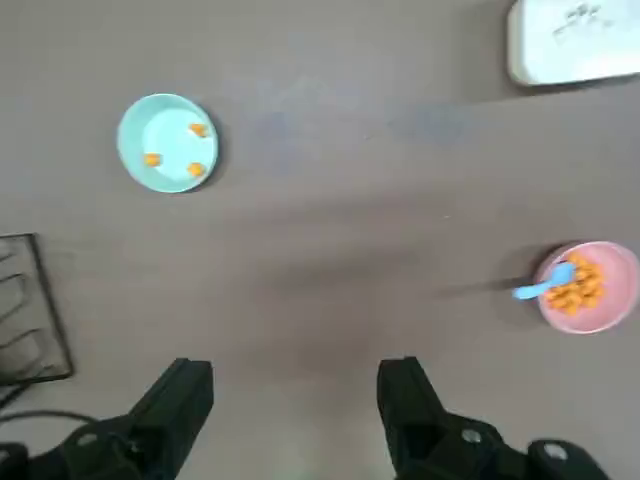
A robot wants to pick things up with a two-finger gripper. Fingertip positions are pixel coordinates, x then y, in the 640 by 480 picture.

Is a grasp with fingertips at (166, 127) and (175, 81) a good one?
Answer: Yes

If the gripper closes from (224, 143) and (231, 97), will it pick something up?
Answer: No

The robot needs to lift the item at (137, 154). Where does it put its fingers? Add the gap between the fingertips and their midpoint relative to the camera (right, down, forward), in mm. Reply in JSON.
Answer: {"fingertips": [[171, 88], [173, 120]], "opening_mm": 39, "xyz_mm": [-194, -180, 494]}

